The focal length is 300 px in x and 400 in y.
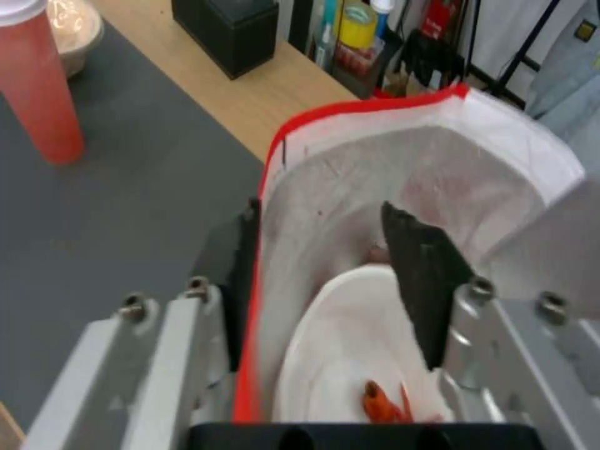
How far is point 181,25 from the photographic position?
0.658m

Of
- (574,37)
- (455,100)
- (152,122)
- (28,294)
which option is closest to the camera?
(455,100)

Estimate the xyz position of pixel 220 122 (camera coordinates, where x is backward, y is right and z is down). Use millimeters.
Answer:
(-560, -149, -141)

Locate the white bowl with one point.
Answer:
(349, 350)

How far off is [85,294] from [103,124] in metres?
0.230

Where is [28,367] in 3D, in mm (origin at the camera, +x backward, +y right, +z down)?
(-340, -308, 121)

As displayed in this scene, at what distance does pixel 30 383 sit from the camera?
1.097ft

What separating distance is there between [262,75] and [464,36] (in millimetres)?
2258

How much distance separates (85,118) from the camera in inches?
19.64

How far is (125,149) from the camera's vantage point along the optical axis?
490 mm

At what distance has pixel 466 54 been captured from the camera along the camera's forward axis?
6.887 ft

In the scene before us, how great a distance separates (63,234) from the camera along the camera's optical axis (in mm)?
410

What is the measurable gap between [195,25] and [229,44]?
0.337ft

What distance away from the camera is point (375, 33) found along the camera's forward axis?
0.894m

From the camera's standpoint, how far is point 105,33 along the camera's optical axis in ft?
1.957

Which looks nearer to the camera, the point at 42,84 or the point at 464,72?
the point at 42,84

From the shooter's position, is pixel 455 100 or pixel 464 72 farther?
pixel 464 72

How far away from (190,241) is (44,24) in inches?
9.99
